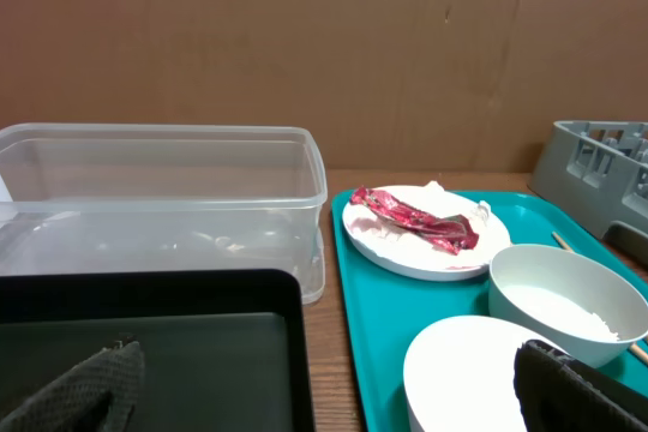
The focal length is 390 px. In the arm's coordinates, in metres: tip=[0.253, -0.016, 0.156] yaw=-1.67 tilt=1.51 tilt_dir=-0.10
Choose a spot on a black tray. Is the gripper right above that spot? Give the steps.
Black tray: pixel (214, 322)
Going straight down, the gripper lands: below the picture
Error right in the picture ≈ -0.085 m
Error up in the picture ≈ 0.170 m
Picture right, in the arm's axes = (cos(yaw), sin(yaw)) = (cos(-1.67), sin(-1.67)) = (-0.099, -0.995)
Picture up, in the arm's axes = (-sin(yaw), cos(yaw)) = (0.995, -0.099)
Move = error right * picture right + error up * picture up = -0.085 * (-0.099, -0.995) + 0.170 * (0.995, -0.099) = (0.178, 0.068) m
Goal = tip + move = (0.253, -0.016) + (0.178, 0.068) = (0.431, 0.052) m
Distance to move = sqrt(0.178^2 + 0.068^2) = 0.191 m
Lined up (within 0.02 m)? 0.191 >= 0.02, so no
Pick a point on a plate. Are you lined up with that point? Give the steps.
Plate: pixel (408, 257)
Going straight down, the gripper lands: below the picture
Error right in the picture ≈ 0.089 m
Error up in the picture ≈ 0.264 m
Picture right, in the arm's axes = (cos(yaw), sin(yaw)) = (cos(-1.67), sin(-1.67)) = (-0.099, -0.995)
Picture up, in the arm's axes = (-sin(yaw), cos(yaw)) = (0.995, -0.099)
Move = error right * picture right + error up * picture up = 0.089 * (-0.099, -0.995) + 0.264 * (0.995, -0.099) = (0.254, -0.115) m
Goal = tip + move = (0.253, -0.016) + (0.254, -0.115) = (0.507, -0.131) m
Distance to move = sqrt(0.254^2 + (-0.115)^2) = 0.279 m
Lined up (within 0.02 m)? 0.279 >= 0.02, so no
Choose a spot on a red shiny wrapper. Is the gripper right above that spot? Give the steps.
Red shiny wrapper: pixel (448, 233)
Going straight down, the gripper lands: below the picture
Error right in the picture ≈ 0.130 m
Error up in the picture ≈ 0.280 m
Picture right, in the arm's axes = (cos(yaw), sin(yaw)) = (cos(-1.67), sin(-1.67)) = (-0.099, -0.995)
Picture up, in the arm's axes = (-sin(yaw), cos(yaw)) = (0.995, -0.099)
Move = error right * picture right + error up * picture up = 0.130 * (-0.099, -0.995) + 0.280 * (0.995, -0.099) = (0.266, -0.157) m
Goal = tip + move = (0.253, -0.016) + (0.266, -0.157) = (0.519, -0.173) m
Distance to move = sqrt(0.266^2 + (-0.157)^2) = 0.309 m
Lined up (within 0.02 m)? 0.309 >= 0.02, so no
